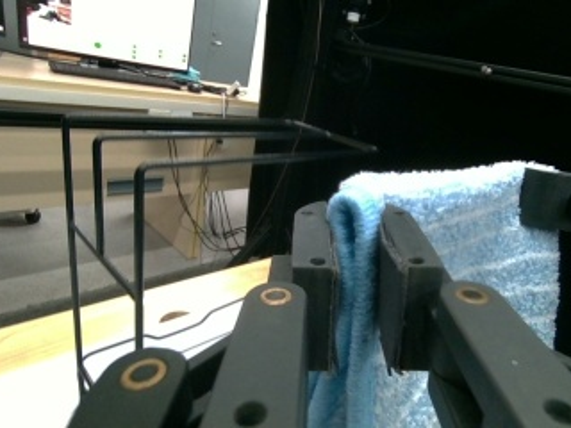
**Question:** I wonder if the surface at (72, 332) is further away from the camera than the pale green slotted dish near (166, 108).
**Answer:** Pale green slotted dish not found.

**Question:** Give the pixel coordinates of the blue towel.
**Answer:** (466, 222)

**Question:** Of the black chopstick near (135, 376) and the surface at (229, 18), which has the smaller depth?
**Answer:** No black chopstick in this image.

